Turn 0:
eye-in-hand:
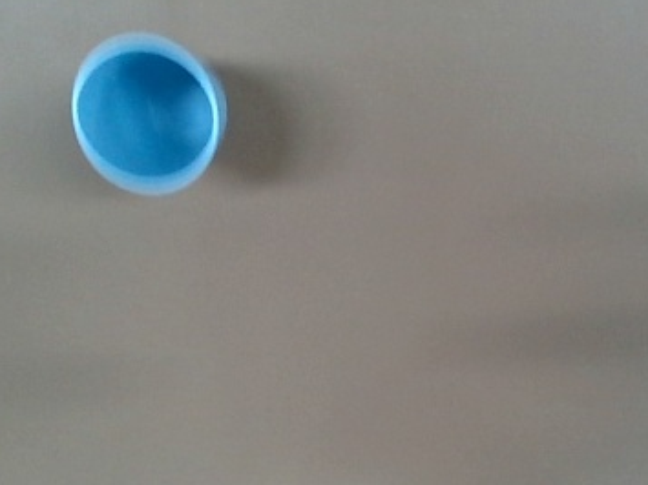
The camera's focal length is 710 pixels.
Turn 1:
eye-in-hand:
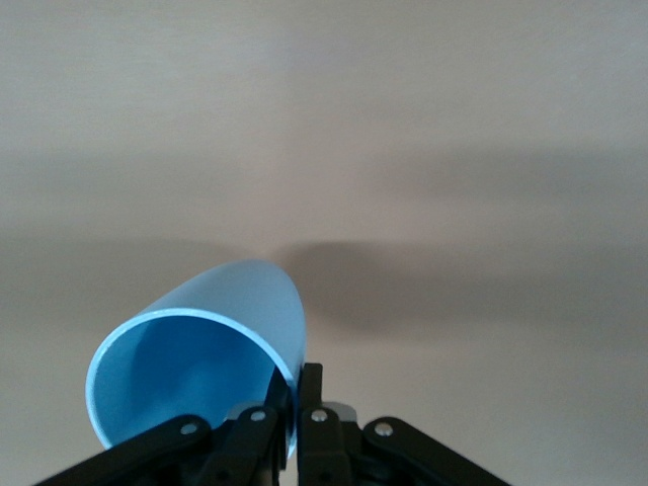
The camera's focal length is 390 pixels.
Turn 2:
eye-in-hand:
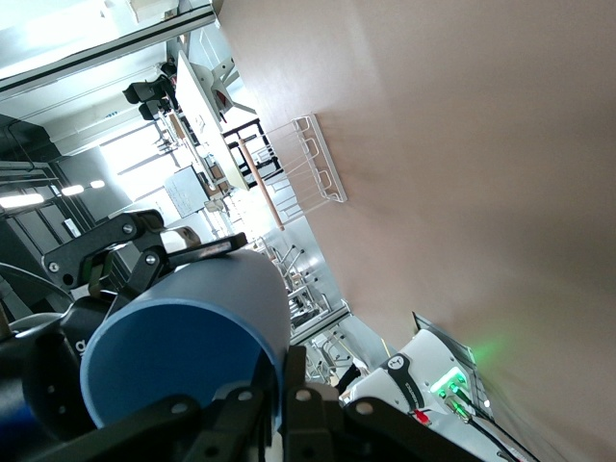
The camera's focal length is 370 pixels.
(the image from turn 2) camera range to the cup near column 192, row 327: 20 centimetres
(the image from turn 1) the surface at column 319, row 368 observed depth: 15 centimetres
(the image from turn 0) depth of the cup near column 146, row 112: 49 centimetres
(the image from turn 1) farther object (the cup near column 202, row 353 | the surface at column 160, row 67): the surface at column 160, row 67
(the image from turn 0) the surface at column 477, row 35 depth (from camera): 47 centimetres
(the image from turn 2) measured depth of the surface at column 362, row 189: 84 centimetres
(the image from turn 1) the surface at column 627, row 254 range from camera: 26 centimetres
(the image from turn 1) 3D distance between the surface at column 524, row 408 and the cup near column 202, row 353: 25 centimetres
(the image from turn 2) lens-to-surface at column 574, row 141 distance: 35 centimetres
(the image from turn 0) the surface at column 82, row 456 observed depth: 56 centimetres
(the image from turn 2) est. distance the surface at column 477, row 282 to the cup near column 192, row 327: 53 centimetres
